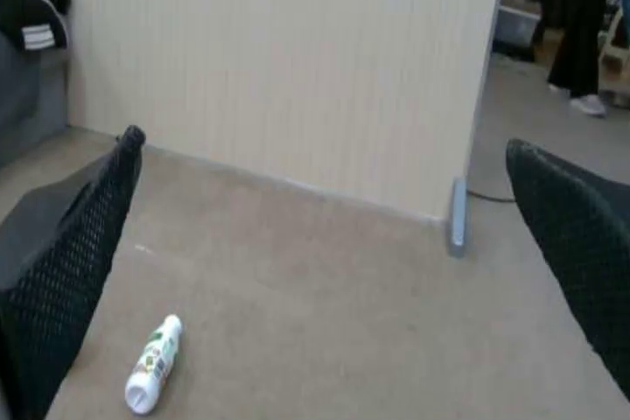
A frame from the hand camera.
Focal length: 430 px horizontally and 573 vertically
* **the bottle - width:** 5.1cm
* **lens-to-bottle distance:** 63.2cm
